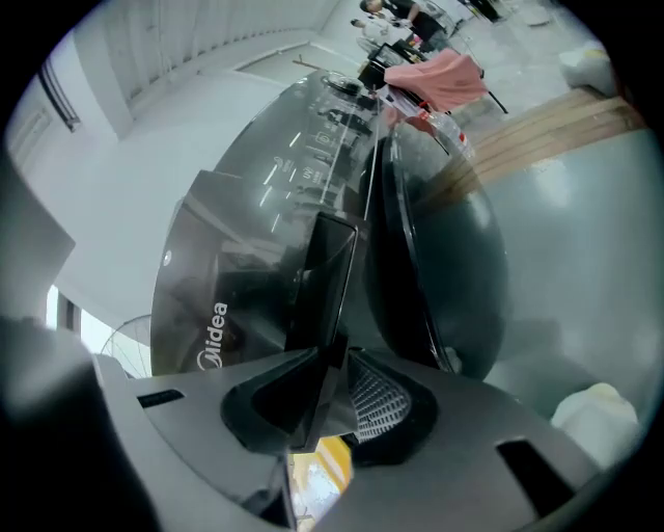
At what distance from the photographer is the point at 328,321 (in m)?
0.114

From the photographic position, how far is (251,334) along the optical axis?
0.337ft

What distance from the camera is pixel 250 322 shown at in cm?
10.4

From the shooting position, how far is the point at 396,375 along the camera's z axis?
67 mm
